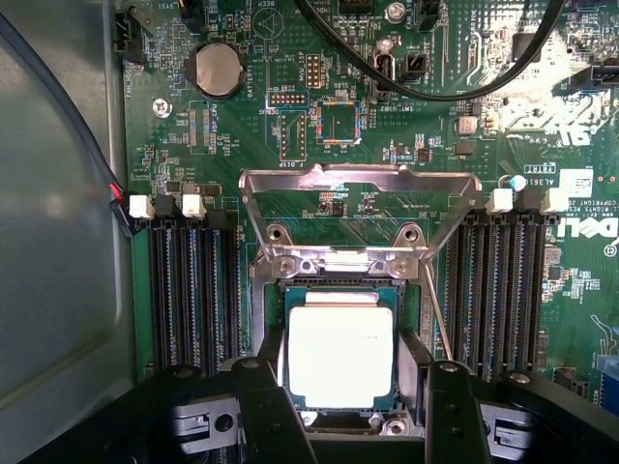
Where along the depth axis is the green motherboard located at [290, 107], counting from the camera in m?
0.155 m
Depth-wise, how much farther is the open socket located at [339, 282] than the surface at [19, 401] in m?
0.049 m
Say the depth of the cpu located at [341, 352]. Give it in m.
0.152 m
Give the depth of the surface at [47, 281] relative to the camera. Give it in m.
0.119 m
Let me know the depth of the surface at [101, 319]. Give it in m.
0.148 m
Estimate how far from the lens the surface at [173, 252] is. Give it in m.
0.159 m
